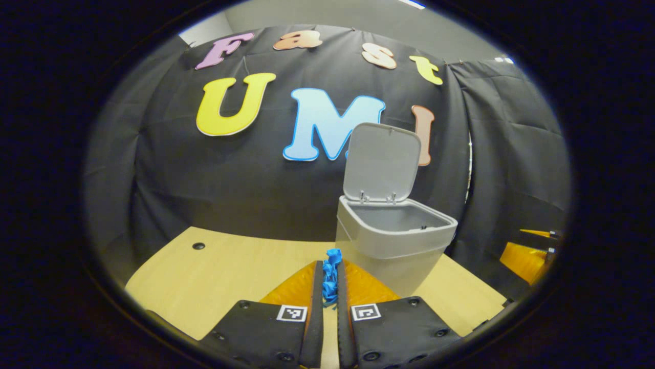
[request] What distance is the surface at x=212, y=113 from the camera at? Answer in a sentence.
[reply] I'd estimate 50.8 cm.
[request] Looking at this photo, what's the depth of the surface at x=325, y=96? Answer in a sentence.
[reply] The camera is 57.3 cm from the surface at x=325, y=96.
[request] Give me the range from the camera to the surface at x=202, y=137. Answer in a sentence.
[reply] It's 52.5 cm away.
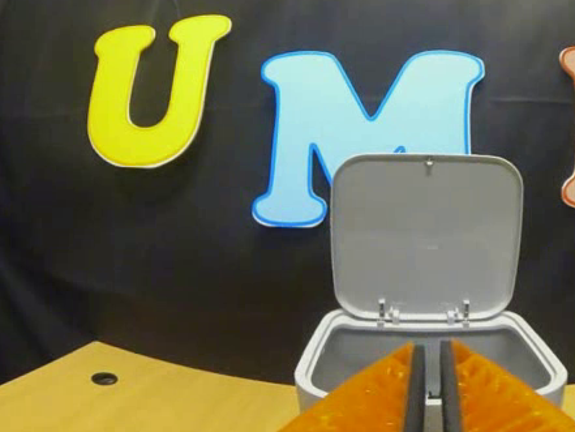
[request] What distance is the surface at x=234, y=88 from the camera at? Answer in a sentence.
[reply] I'd estimate 63.8 cm.
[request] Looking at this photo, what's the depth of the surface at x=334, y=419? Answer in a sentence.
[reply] The camera is 10.1 cm from the surface at x=334, y=419.
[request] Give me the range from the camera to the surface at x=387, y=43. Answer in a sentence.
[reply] It's 56.1 cm away.
